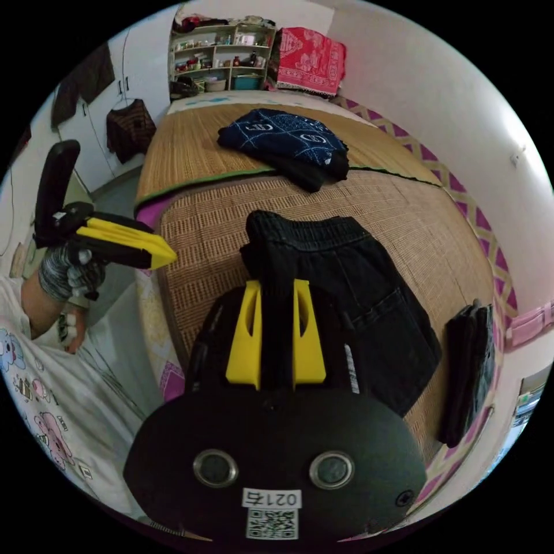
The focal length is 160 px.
**How far does the point at <388, 227> lie from the point of view of this shot? Tell me briefly.**
It's about 44.4cm away.

**Work out whether the point at <373, 215> or the point at <377, 184> is the more distant one. Tell me briefly.**
The point at <377, 184>, by depth.

**What distance is the point at <279, 142> from the camera at? Tell me briefly.**
41.2cm from the camera.

**For the log: distance between the point at <388, 227> and the point at <377, 184>? Tell me briefly.**
About 25.1cm.

**From this vantage point, how far off is the point at <244, 180>? Tell me briefly.**
That's 39.5cm.

